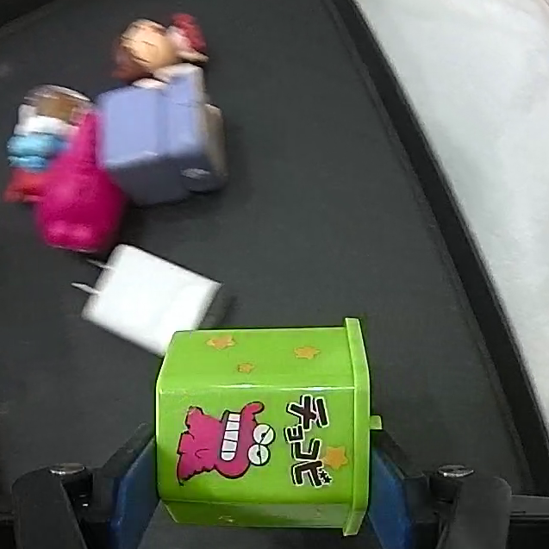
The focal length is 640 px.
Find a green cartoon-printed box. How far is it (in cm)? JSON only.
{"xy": [267, 426], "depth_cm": 12.0}
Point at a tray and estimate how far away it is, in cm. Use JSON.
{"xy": [418, 202], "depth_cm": 22.2}
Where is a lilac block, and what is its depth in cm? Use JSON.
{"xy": [159, 146], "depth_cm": 20.6}
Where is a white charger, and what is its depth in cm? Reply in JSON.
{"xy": [155, 305], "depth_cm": 20.9}
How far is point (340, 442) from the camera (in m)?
0.117
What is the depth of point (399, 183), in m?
0.226
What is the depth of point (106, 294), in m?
0.213
